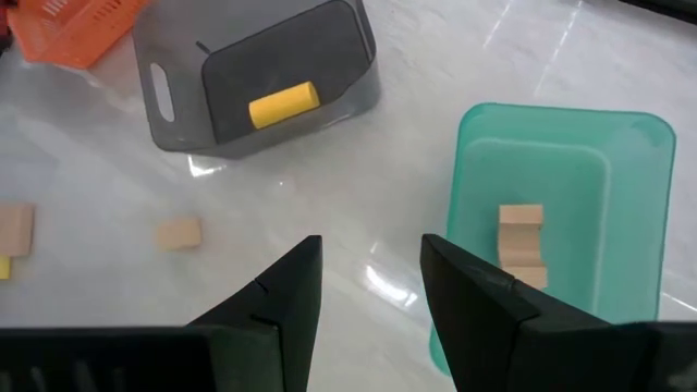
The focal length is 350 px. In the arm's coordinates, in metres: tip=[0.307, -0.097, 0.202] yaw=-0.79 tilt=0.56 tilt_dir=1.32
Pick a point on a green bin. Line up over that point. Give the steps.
Green bin: at (566, 245)
Spot straight below the gripper: (431, 243)
Gap right in the image ≈ 0.105 m
Gap up in the image ≈ -0.002 m
Image right, in the arm's axes = (cos(yaw), sin(yaw)) = (cos(-0.79), sin(-0.79)) = (0.704, -0.710)
Image up, in the arm's axes = (-sin(yaw), cos(yaw)) = (0.710, 0.704)
Move = gap right × image right + gap up × image up = 0.105 × (0.704, -0.710) + (-0.002) × (0.710, 0.704) = (0.072, -0.076) m
New position = tip + move = (0.307, -0.097) + (0.072, -0.076) = (0.379, -0.173) m
Length of the move = √(0.072² + (-0.076)²) = 0.105 m
Lined up before moving (within 0.02 m)? 0.105 ≥ 0.02, so no
